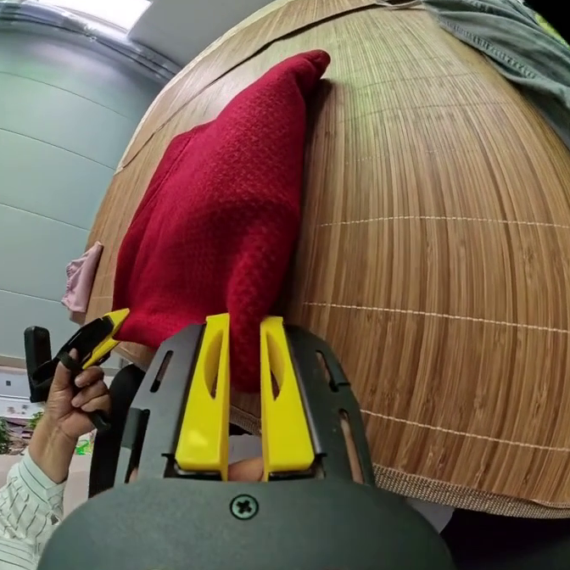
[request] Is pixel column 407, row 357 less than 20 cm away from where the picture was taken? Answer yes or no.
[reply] Yes.
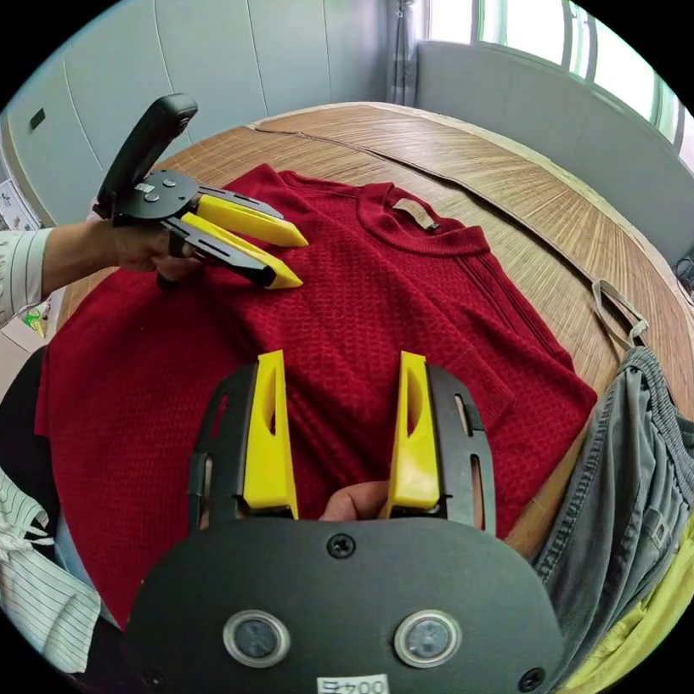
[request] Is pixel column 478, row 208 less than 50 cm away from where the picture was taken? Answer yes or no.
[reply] Yes.
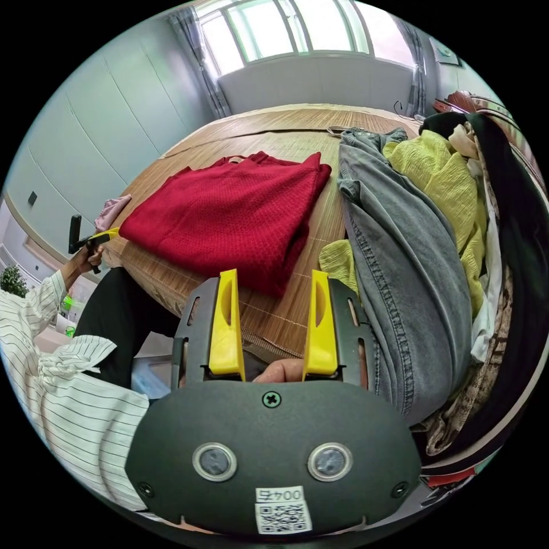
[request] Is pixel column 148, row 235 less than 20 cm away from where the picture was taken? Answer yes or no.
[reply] No.
